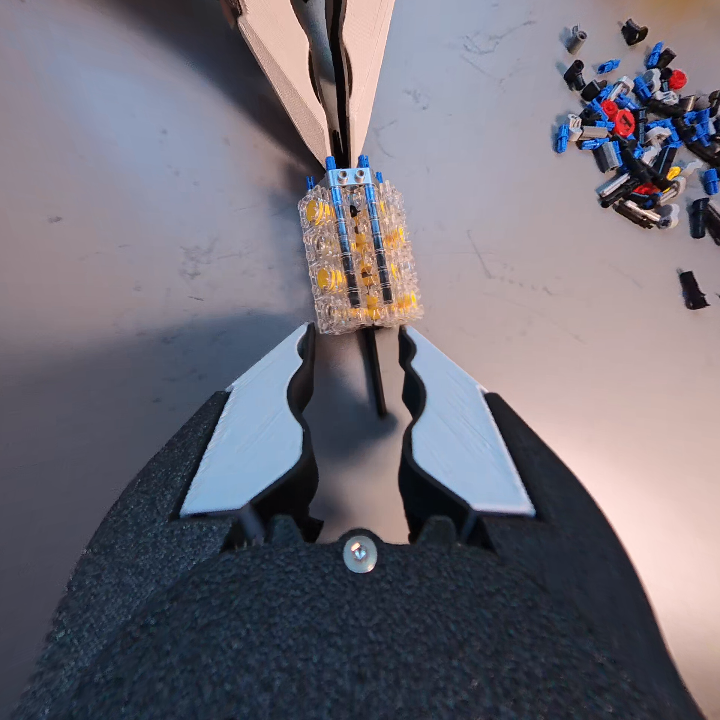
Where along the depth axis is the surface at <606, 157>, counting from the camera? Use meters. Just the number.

0.186

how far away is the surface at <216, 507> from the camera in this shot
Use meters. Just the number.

0.063

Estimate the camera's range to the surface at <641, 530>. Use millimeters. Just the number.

165

